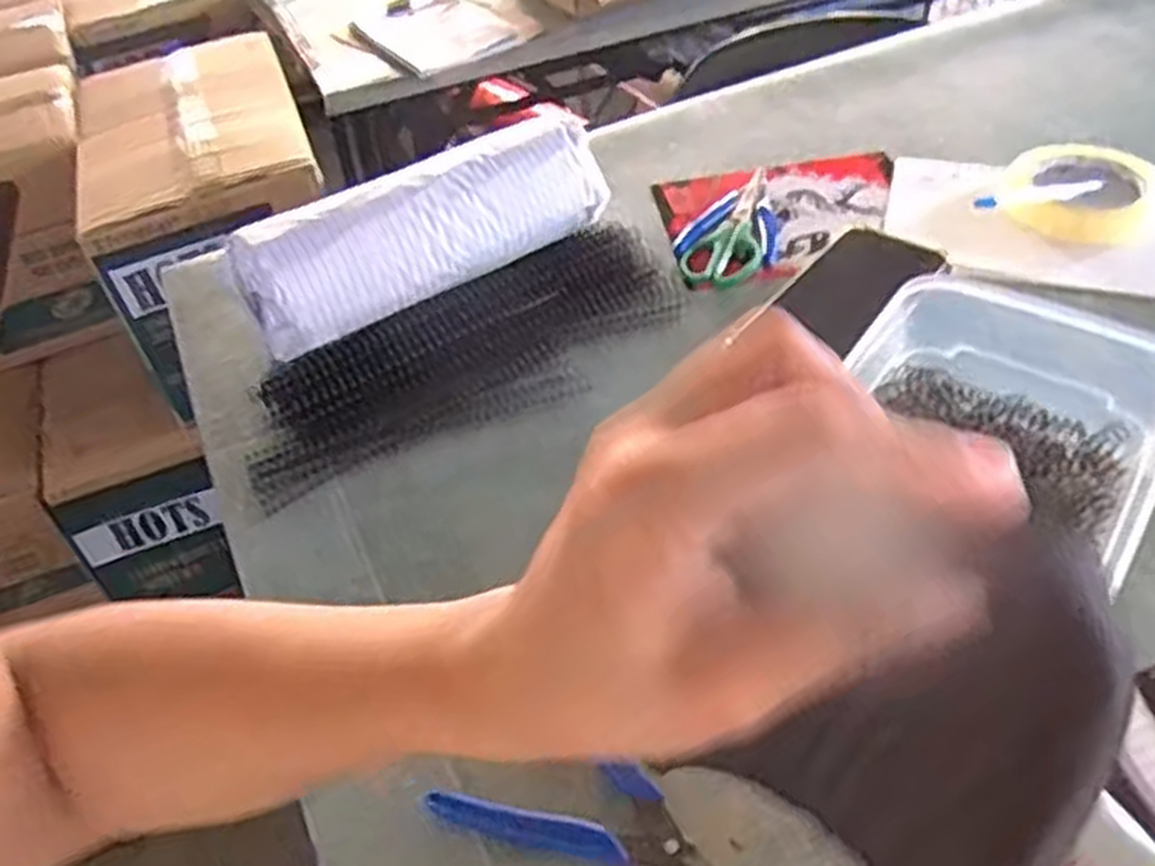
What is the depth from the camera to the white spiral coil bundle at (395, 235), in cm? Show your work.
Opposite edges: (244, 303), (596, 161)
Physical size across the view ≈ 26.4 cm
Size in pixels = sqrt((596 - 244)^2 + (303 - 161)^2) = 380 px
Focal length ≈ 980 px
Distance = focal length * physical size / size in pixels = 980 * 26.4 / 380 = 68.1 cm
